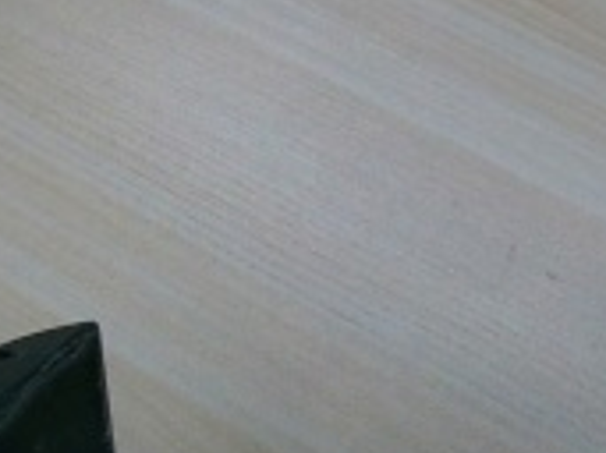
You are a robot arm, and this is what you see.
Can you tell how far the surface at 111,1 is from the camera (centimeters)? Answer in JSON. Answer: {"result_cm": 21.2}
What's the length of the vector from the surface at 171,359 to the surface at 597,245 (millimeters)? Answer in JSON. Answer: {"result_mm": 95}
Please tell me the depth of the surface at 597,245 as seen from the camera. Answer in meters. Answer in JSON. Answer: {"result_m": 0.164}
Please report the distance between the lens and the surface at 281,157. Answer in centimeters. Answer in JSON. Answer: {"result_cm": 18.5}
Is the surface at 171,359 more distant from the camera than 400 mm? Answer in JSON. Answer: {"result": false}
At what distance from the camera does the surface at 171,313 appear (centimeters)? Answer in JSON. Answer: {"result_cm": 17.1}
